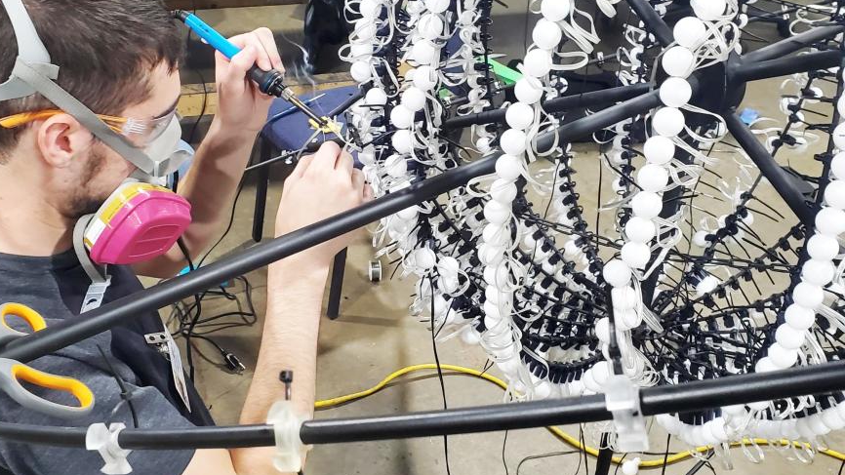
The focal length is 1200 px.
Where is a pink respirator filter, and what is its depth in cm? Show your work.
Position in the image: (137, 224)
Opposite edges: (87, 247), (187, 201)
Span in pixels = √((187 − 87)² + (247 − 201)²) = 110 px
Real span ≈ 9.6 cm
Depth = focal length × real span ÷ span in pixels = 1200 × 9.6 ÷ 110 = 104.7 cm
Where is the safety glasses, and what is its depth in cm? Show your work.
Position in the image: (109, 120)
Opposite edges: (0, 120), (167, 128)
Span in pixels = √((167 − 0)² + (128 − 120)²) = 167 px
Real span ≈ 15.6 cm
Depth = focal length × real span ÷ span in pixels = 1200 × 15.6 ÷ 167 = 112.1 cm
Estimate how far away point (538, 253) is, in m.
1.001
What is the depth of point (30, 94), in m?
1.046
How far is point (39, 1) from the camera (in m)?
1.071
